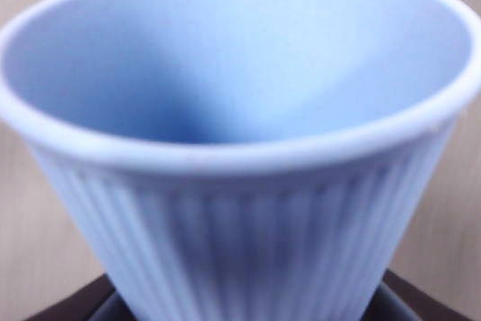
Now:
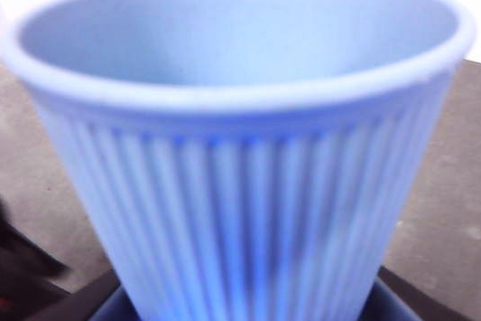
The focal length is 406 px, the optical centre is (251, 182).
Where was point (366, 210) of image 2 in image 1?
moved
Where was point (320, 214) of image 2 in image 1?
moved
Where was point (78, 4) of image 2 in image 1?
moved
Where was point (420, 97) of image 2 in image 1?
moved
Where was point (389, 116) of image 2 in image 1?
moved
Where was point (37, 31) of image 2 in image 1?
moved
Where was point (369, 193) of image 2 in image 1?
moved
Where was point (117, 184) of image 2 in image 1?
moved
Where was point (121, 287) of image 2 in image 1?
on the gripper
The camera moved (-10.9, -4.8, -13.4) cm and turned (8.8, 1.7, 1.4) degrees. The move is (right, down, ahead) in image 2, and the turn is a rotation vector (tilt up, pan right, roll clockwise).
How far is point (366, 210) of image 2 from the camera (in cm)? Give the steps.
In image 1: it moved, so can't triangulate
Depth by eye ~ 6.2 cm
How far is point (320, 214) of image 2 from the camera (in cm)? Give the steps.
In image 1: it moved, so can't triangulate
Depth by eye ~ 5.9 cm
